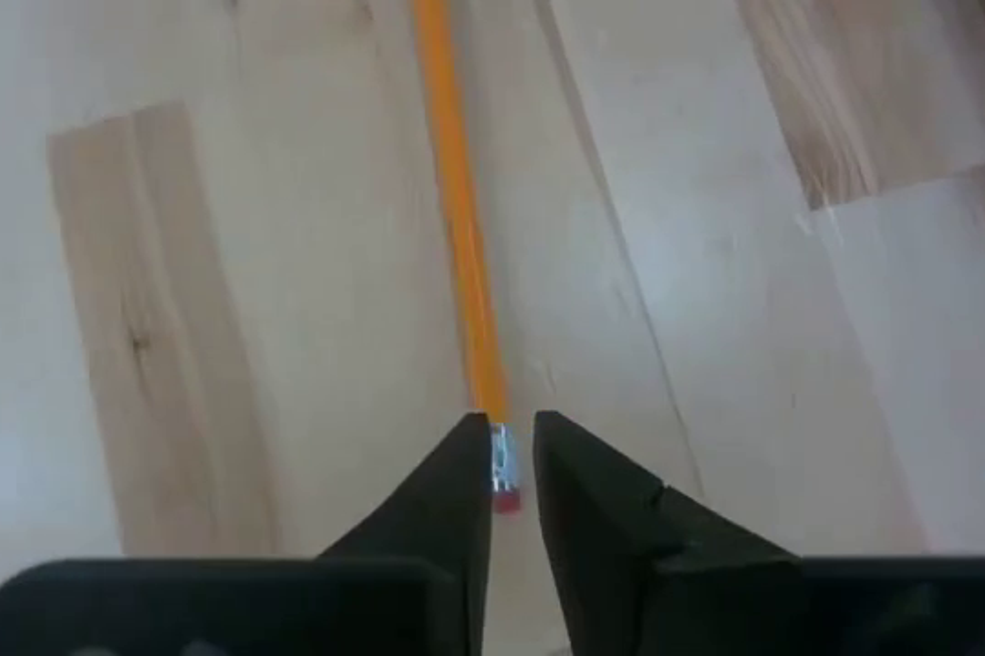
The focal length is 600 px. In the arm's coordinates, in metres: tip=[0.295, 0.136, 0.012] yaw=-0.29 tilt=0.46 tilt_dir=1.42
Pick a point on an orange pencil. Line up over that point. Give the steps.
Orange pencil: at (487, 356)
Where the gripper would land: (510, 425)
Offset right in the picture ≈ -0.005 m
Offset up in the picture ≈ 0.016 m
Picture right, in the arm's axes = (cos(yaw), sin(yaw)) = (cos(-0.29), sin(-0.29)) = (0.958, -0.286)
Picture up, in the arm's axes = (-sin(yaw), cos(yaw)) = (0.286, 0.958)
Move = offset right · picture right + offset up · picture up = -0.005 · (0.958, -0.286) + 0.016 · (0.286, 0.958) = (0.000, 0.017) m
Goal = tip + move = (0.295, 0.136) + (0.000, 0.017) = (0.295, 0.153) m
Distance to move = √(0.000² + 0.017²) = 0.017 m
Lined up to begin with (within 0.02 m)? 0.017 < 0.02, so yes
